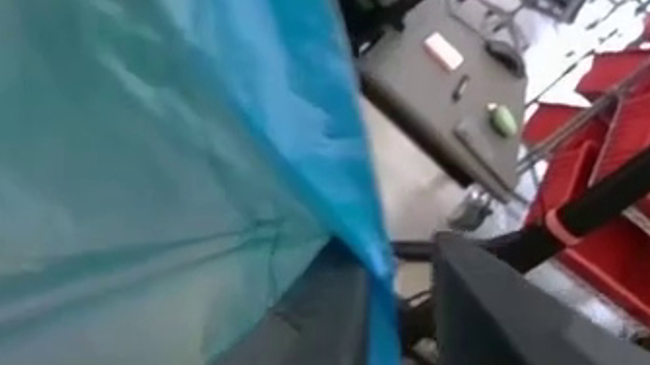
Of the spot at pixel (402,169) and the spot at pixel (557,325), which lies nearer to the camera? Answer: The spot at pixel (557,325).
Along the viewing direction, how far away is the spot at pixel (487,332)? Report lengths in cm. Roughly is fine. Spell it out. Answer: Seven centimetres.
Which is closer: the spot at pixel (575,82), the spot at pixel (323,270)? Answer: The spot at pixel (323,270).
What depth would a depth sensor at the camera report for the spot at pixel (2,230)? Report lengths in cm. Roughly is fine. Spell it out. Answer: Twelve centimetres.
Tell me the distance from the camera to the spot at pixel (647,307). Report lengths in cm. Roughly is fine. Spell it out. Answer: Two hundred nineteen centimetres.
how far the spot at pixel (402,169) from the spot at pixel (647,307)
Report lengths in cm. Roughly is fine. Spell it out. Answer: One hundred ten centimetres.
